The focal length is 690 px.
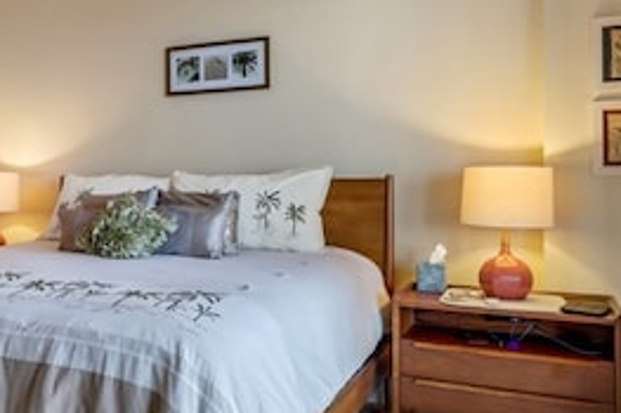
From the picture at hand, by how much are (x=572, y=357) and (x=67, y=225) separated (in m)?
2.22

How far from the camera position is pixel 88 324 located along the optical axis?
174 cm

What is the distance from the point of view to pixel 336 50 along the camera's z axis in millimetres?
3776

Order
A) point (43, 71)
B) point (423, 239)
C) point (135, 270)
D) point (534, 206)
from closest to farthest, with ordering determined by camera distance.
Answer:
point (135, 270) < point (534, 206) < point (423, 239) < point (43, 71)

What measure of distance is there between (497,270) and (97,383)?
1.95 meters

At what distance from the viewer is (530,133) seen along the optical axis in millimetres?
3535

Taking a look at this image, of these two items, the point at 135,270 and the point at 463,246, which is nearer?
the point at 135,270

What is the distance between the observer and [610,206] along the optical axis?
3.35 meters

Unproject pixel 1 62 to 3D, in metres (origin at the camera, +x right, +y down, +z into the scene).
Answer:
(-2.10, -0.99, 4.40)

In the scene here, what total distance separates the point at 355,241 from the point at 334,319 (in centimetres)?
112

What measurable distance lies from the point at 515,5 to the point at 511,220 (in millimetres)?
1107

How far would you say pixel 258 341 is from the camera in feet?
6.15

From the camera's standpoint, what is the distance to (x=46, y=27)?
4.31 metres

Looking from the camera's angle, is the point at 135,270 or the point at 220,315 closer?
the point at 220,315

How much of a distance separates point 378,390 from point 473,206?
1040mm

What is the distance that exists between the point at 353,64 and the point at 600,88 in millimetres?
1105

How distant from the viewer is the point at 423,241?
3.66 metres

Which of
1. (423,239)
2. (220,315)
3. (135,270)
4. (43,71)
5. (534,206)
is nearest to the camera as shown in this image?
(220,315)

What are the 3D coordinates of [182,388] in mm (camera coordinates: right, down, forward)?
(-302, 426, 1593)

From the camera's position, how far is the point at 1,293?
6.59 feet

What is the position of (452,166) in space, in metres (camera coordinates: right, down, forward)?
(0.64, -0.19, 3.62)

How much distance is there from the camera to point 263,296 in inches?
86.7

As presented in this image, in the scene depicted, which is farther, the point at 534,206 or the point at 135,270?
the point at 534,206
